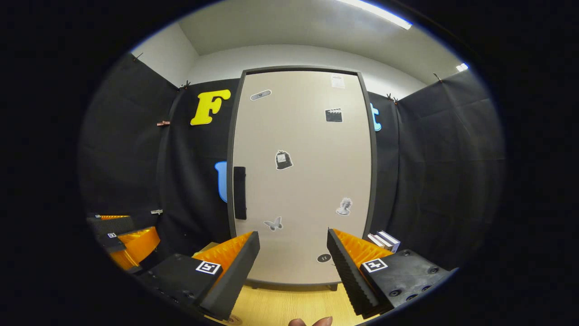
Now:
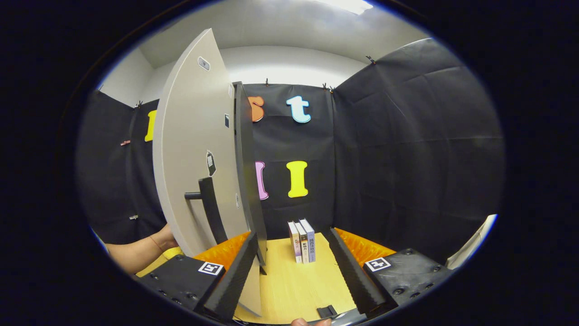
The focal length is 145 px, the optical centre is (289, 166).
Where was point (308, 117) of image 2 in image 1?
[379, 125]
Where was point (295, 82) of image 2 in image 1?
hidden
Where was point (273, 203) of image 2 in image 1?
hidden
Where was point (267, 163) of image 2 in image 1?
hidden
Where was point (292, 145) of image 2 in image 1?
hidden
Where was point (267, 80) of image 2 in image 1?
hidden
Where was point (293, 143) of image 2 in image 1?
hidden
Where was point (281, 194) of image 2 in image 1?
hidden
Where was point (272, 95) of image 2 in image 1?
hidden
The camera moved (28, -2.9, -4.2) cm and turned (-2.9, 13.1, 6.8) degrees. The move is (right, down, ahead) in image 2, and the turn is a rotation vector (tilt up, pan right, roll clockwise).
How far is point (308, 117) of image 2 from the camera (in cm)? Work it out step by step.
Same point in image 1: (379, 125)
Lens distortion: too large to triangulate
Estimated depth ≈ 112.8 cm
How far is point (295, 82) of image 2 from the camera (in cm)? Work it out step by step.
Same point in image 1: hidden, so can't triangulate
Estimated depth ≈ 114.3 cm
